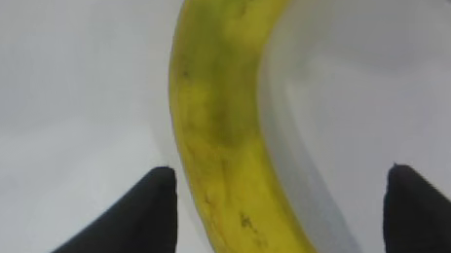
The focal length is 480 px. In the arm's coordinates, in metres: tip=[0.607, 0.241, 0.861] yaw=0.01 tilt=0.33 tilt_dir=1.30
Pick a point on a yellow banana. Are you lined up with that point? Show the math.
Yellow banana: pixel (235, 3)
Spot straight below the gripper: (266, 157)
Offset right in the picture ≈ -0.011 m
Offset up in the picture ≈ 0.053 m
Picture right, in the arm's axes = (cos(yaw), sin(yaw)) = (cos(0.01), sin(0.01)) = (1.000, 0.010)
Picture up, in the arm's axes = (-sin(yaw), cos(yaw)) = (-0.010, 1.000)
Move = offset right × picture right + offset up × picture up = -0.011 × (1.000, 0.010) + 0.053 × (-0.010, 1.000) = (-0.012, 0.053) m
New position = tip + move = (0.607, 0.241) + (-0.012, 0.053) = (0.595, 0.294) m
Length of the move = √((-0.012)² + 0.053²) = 0.054 m
Lined up (within 0.02 m)? 0.054 ≥ 0.02, so no
